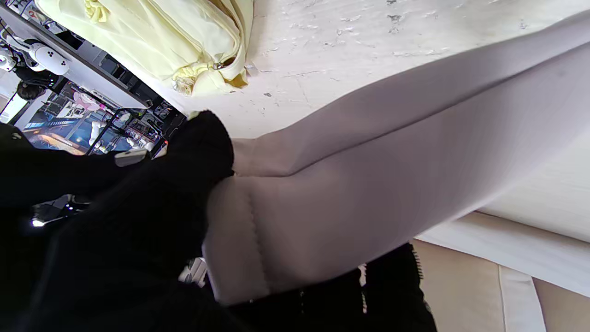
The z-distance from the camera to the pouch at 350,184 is 97mm.
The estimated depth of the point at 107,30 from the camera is 355mm.
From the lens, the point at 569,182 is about 244mm away.
